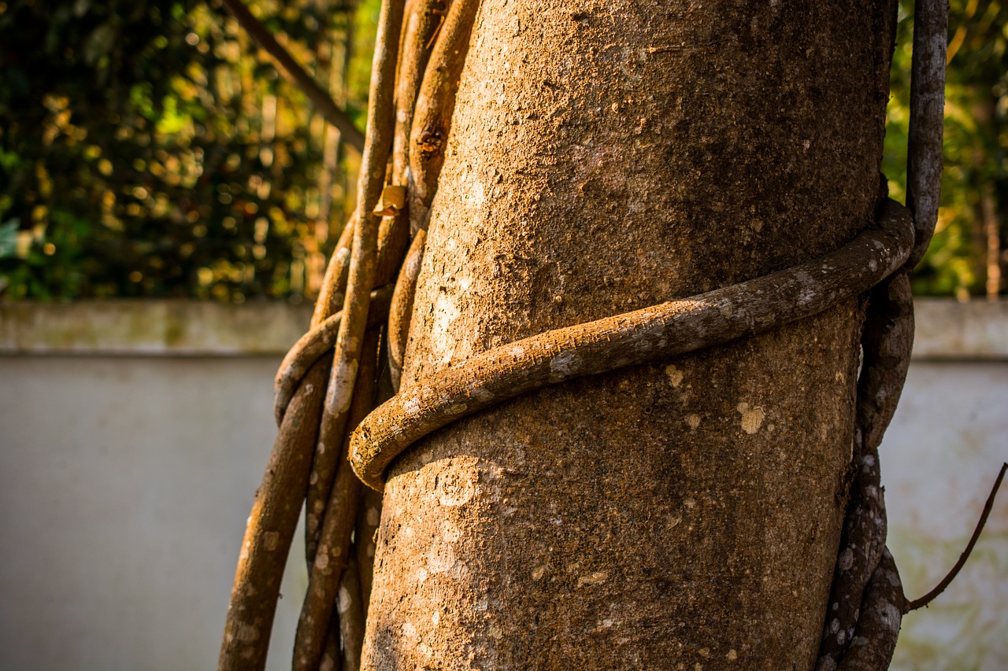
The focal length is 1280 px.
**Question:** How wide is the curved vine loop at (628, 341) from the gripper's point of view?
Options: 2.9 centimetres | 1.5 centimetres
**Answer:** 2.9 centimetres

